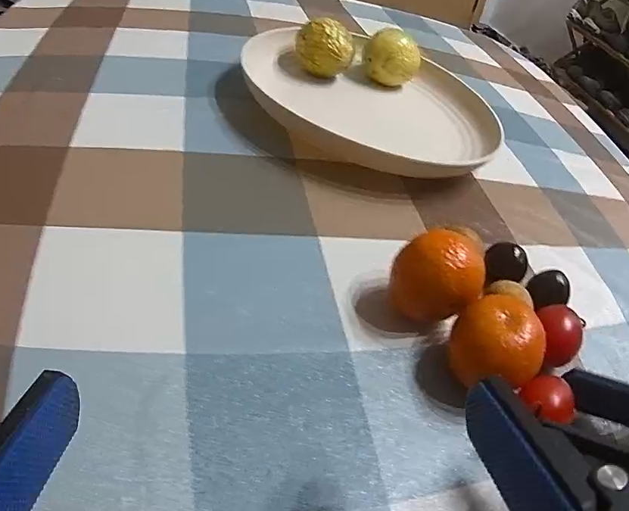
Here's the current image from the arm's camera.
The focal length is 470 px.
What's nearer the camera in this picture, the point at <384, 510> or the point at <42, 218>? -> the point at <384, 510>
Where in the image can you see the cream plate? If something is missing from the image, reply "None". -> <436, 138>
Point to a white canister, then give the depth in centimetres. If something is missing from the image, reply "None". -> None
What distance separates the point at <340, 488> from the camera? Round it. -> 16 centimeters
